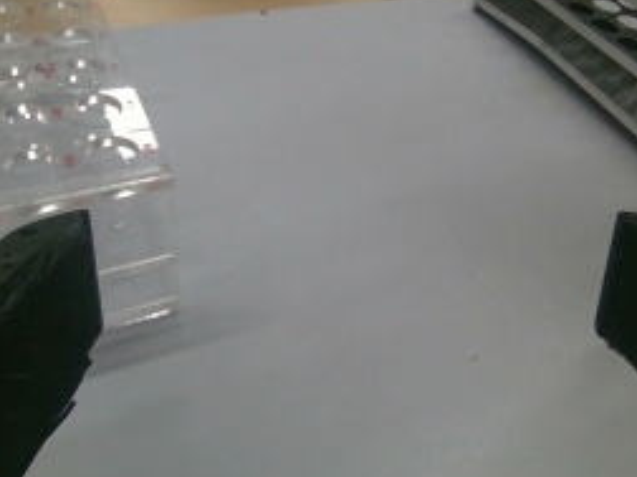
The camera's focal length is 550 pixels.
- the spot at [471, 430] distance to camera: 20.5 centimeters
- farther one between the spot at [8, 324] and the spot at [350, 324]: the spot at [350, 324]
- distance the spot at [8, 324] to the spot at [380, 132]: 27.2 centimeters
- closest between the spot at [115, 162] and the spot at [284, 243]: the spot at [115, 162]
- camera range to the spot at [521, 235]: 27.9 centimeters
